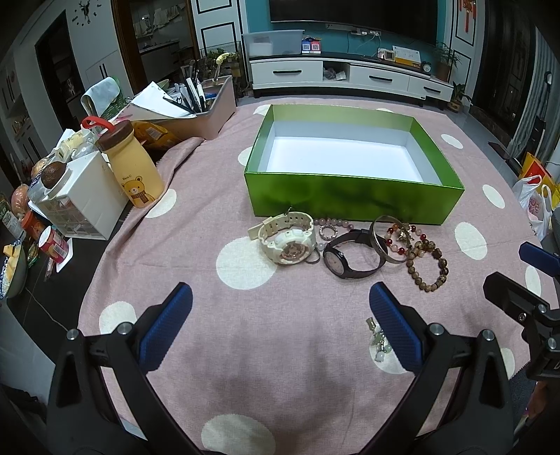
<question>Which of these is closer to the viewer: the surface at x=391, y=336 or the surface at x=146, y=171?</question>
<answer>surface at x=391, y=336</answer>
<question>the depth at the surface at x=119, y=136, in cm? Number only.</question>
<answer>22.3</answer>
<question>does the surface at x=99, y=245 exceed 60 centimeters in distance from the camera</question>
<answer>no</answer>
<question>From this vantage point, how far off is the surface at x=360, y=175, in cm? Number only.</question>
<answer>32.1</answer>
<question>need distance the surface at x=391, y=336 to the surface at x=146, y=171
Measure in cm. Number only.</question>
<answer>36.1</answer>
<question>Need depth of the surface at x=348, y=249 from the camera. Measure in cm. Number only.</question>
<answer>24.6</answer>
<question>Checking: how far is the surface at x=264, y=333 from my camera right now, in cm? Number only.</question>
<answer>19.2</answer>
